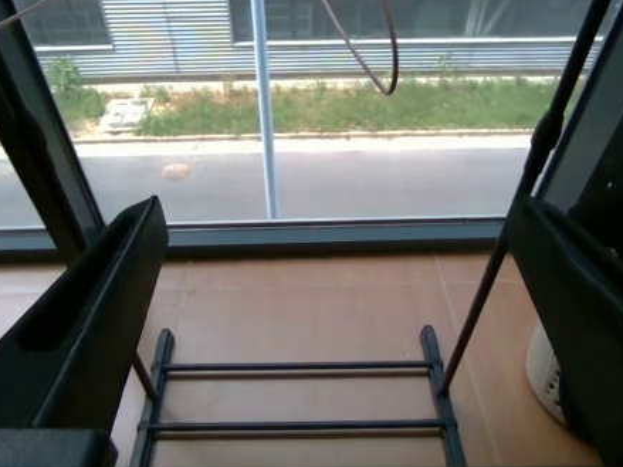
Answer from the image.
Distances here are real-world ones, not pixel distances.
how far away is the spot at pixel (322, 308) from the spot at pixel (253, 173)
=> 0.49m
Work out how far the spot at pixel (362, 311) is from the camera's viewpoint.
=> 1.41m
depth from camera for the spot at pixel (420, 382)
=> 1.25m
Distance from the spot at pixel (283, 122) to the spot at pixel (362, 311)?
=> 0.61m
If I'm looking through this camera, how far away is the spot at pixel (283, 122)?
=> 1.38m
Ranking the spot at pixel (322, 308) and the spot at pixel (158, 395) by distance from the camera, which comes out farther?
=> The spot at pixel (322, 308)
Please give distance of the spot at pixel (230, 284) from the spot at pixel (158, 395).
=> 0.41m
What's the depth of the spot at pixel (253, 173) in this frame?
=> 1.51m
